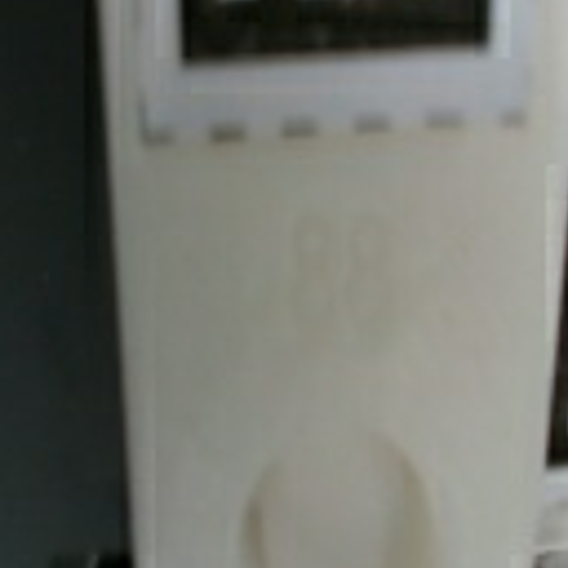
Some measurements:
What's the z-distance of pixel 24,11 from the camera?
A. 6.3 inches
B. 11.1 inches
A. 6.3 inches
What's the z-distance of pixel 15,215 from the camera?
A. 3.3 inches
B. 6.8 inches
B. 6.8 inches
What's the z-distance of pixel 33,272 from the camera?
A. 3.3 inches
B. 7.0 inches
B. 7.0 inches
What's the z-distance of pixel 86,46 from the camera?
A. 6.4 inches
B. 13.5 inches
A. 6.4 inches
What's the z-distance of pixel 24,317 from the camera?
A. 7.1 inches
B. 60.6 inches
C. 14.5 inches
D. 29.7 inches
A. 7.1 inches
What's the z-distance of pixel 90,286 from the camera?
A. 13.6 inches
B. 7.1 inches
B. 7.1 inches
